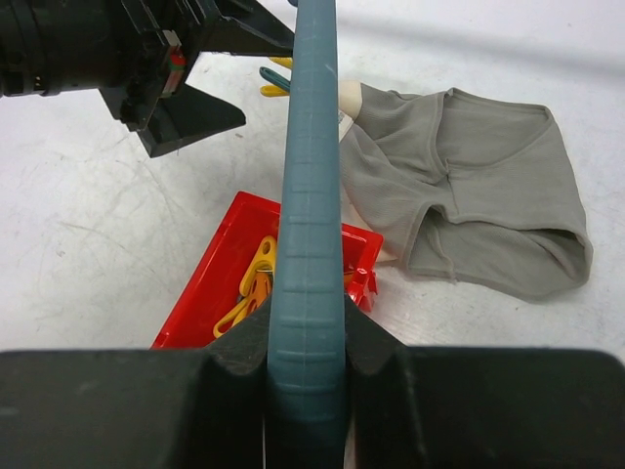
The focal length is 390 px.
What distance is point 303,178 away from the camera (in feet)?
0.26

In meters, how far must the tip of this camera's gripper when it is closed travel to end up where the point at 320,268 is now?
0.08

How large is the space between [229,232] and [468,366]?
271mm

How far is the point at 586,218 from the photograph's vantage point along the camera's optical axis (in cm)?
31.7

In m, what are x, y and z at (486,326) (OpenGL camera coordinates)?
(0.138, -0.073, -0.299)

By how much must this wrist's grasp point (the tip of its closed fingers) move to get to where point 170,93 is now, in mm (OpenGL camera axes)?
(-78, 99, -71)

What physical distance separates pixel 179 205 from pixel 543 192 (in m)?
0.35

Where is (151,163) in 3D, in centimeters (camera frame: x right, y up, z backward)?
(-18.3, 8.0, -44.3)

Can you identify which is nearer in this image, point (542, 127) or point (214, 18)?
point (214, 18)

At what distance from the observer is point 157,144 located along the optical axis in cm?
26.7

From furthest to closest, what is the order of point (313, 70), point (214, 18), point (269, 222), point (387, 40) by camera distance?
1. point (387, 40)
2. point (269, 222)
3. point (214, 18)
4. point (313, 70)

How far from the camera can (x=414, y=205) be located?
0.33 metres

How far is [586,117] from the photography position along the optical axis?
356 mm

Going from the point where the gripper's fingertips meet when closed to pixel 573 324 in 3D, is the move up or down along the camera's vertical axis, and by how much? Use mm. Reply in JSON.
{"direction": "down", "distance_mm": 50}

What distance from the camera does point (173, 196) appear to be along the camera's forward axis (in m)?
0.42

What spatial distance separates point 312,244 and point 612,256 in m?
0.33

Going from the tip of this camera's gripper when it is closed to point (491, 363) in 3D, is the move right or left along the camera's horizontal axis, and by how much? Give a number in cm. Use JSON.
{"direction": "right", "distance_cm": 1.8}

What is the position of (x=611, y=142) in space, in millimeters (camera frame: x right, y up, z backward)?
(271, 82, -342)

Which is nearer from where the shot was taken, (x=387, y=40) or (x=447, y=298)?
(x=447, y=298)

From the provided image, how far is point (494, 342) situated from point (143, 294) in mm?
316

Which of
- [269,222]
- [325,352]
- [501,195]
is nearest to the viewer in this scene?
[325,352]

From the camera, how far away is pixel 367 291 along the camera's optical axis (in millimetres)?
272

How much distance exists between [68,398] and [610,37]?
528 millimetres

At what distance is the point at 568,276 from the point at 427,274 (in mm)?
109

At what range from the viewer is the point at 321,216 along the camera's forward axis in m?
0.08

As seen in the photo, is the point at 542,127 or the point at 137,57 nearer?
the point at 137,57

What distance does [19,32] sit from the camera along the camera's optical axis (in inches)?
6.80
